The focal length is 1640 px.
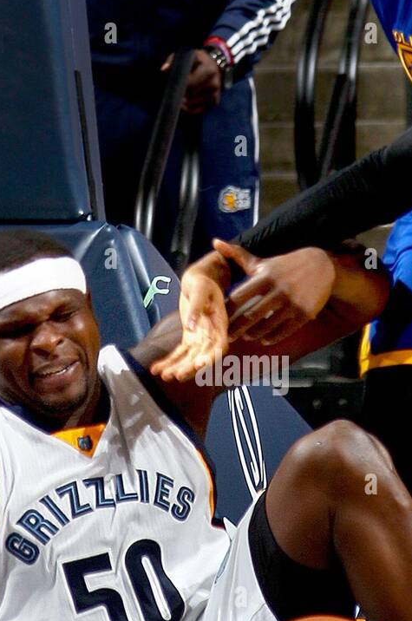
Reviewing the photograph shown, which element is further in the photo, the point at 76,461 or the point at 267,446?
the point at 267,446

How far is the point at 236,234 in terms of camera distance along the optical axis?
4.36 metres

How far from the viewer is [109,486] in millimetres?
2593

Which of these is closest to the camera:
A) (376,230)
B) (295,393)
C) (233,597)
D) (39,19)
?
(233,597)

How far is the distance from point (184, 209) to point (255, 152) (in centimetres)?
57

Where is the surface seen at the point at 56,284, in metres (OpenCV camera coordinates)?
(-0.24, -0.04, 2.69)

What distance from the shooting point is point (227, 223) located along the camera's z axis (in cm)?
437

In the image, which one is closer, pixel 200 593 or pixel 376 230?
pixel 200 593

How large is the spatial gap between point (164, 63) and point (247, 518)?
2070mm

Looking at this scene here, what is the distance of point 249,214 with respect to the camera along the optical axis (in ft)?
14.4

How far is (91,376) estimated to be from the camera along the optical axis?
266 cm

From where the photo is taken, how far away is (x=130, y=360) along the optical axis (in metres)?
2.72

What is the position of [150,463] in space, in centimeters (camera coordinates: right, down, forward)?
(-9, 25, 262)

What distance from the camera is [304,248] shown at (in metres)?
2.74

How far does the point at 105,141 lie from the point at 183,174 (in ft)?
1.31

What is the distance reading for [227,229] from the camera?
437cm

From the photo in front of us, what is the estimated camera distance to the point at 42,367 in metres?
2.62

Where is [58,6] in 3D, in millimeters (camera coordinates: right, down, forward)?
(-297, -611, 3353)

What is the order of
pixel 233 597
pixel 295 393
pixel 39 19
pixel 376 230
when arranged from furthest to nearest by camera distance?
pixel 376 230
pixel 295 393
pixel 39 19
pixel 233 597

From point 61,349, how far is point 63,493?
236mm

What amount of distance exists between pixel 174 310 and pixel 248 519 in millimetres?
639

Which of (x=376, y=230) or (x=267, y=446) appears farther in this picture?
(x=376, y=230)

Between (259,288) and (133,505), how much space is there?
415 millimetres
